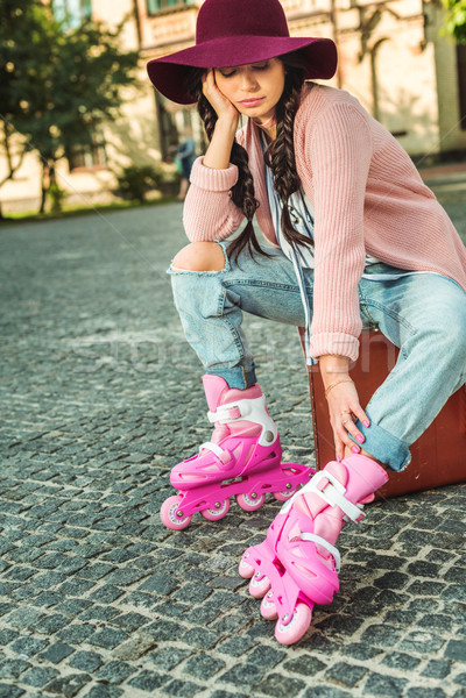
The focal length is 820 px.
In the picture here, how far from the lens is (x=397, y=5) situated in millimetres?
22125

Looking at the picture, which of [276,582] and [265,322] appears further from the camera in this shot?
[265,322]

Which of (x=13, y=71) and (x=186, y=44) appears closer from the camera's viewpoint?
(x=13, y=71)

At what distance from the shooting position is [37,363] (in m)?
4.70

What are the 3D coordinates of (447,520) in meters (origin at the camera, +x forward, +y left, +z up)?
(2.23, -0.58, -0.46)

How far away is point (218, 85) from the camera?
221 cm

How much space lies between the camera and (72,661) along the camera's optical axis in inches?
67.8

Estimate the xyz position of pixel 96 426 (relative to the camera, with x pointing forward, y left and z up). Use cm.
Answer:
(344, 57, -32)

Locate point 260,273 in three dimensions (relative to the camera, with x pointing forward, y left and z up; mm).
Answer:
(2369, -79, 216)

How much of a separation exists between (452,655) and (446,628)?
10cm

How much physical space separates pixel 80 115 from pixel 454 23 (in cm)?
1456

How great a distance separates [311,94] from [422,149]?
73.5 ft

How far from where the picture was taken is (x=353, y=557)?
6.81 ft

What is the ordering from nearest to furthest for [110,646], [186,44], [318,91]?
[110,646] → [318,91] → [186,44]

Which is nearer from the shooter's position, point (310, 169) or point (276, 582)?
point (276, 582)

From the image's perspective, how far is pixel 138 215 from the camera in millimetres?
17562

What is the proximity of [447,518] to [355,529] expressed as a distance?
254 millimetres

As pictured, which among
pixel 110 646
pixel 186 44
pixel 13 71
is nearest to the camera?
pixel 110 646

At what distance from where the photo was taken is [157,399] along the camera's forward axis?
12.3 feet

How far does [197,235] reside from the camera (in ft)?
7.81

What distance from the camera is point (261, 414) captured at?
2.38 meters

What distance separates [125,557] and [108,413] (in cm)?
146

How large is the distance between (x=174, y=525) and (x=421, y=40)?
72.5 feet
